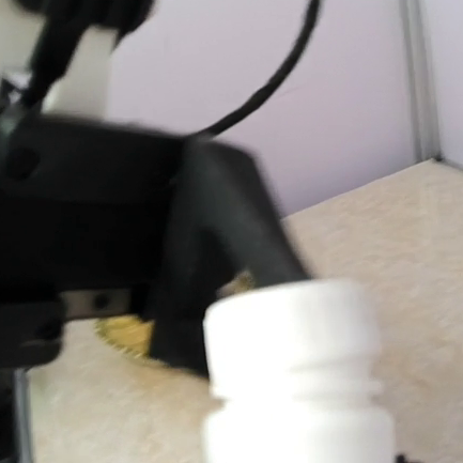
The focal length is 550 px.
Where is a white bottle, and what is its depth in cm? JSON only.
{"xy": [292, 350], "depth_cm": 7.8}
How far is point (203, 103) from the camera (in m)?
0.789
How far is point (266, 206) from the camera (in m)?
0.135
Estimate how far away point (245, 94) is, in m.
0.815
